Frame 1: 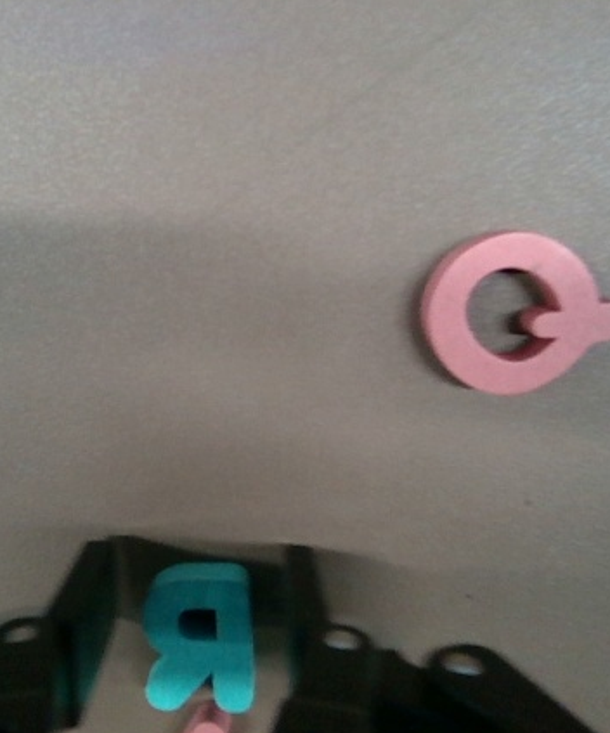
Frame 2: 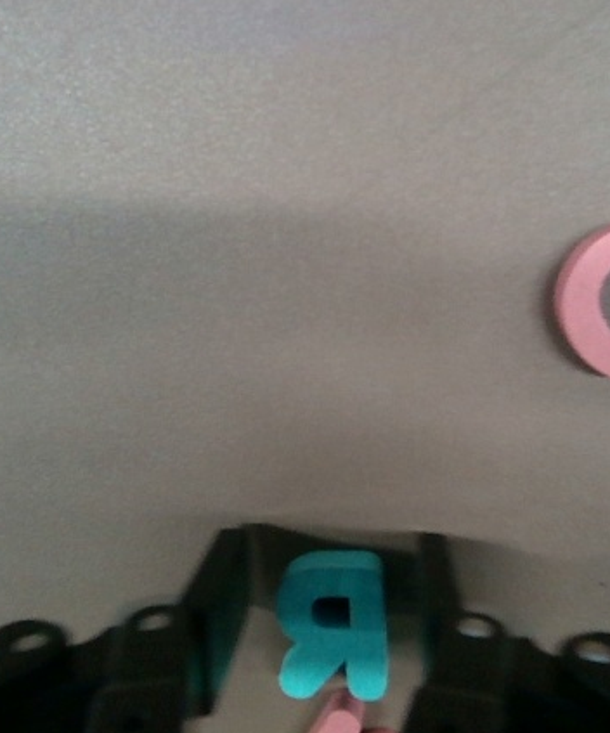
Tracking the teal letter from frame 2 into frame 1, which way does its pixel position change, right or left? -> left
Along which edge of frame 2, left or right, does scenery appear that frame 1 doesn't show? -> left
